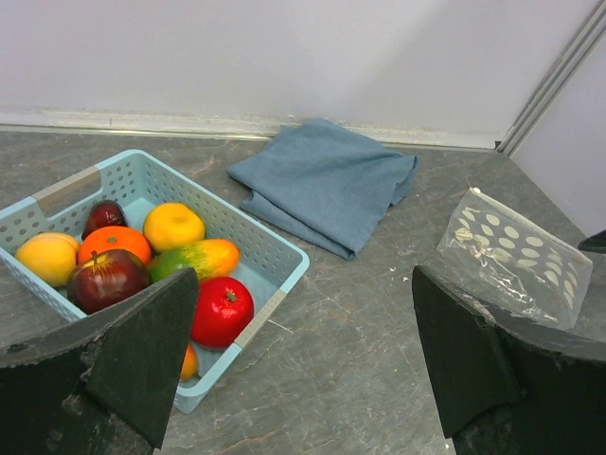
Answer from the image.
The separation between the fingertips and the yellow fruit seen at 171,227 measures 13.7 inches.
The side of the gripper that the dark red apple seen at 115,275 is on is the left.
Relative to my fingers, the red fruit seen at 225,305 is on my left.
